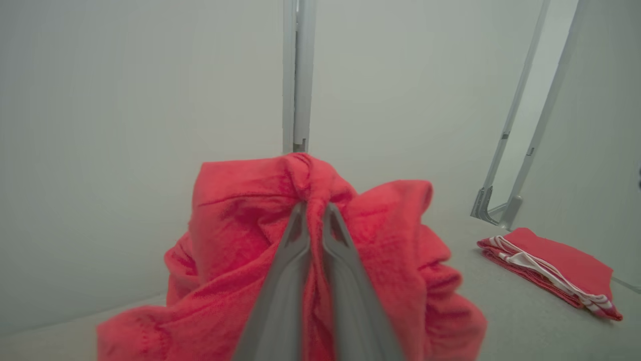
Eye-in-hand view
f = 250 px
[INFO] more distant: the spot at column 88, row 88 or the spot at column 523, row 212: the spot at column 523, row 212
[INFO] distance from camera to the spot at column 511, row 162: 108.3 centimetres
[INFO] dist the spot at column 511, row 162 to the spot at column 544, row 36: 51.1 centimetres
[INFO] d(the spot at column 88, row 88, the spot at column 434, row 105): 87.2 centimetres
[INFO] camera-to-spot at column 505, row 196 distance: 111.9 centimetres
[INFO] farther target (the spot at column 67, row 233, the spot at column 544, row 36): the spot at column 544, row 36
